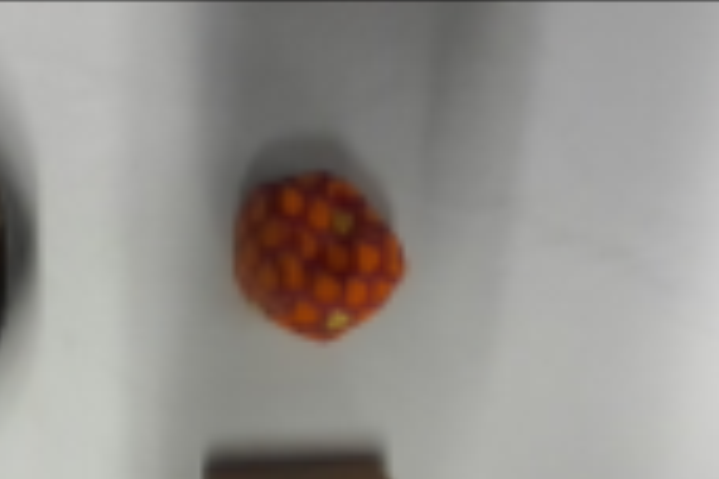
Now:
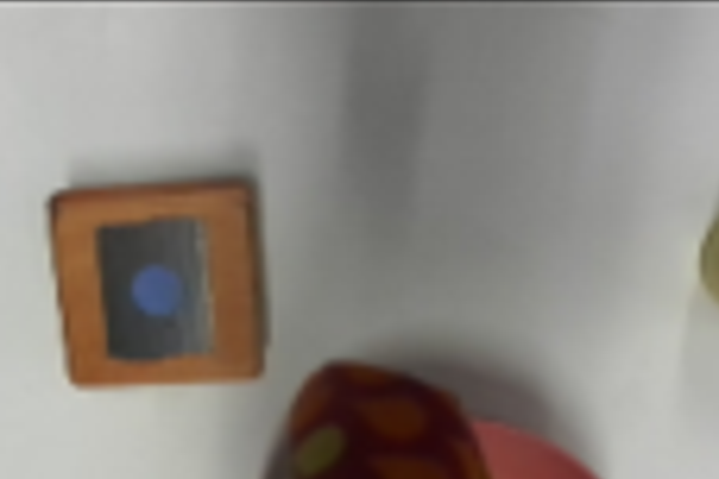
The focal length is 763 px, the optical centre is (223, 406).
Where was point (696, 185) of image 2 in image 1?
out of view
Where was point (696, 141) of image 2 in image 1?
out of view
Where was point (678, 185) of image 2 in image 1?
out of view
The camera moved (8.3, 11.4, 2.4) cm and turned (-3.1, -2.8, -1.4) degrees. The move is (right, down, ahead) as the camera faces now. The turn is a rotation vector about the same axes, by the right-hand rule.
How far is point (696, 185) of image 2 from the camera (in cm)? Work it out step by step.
Same point in image 1: out of view, so can't triangulate
Depth ≈ 34.4 cm
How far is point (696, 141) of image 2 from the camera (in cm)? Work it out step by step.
Same point in image 1: out of view, so can't triangulate
Depth ≈ 33.9 cm
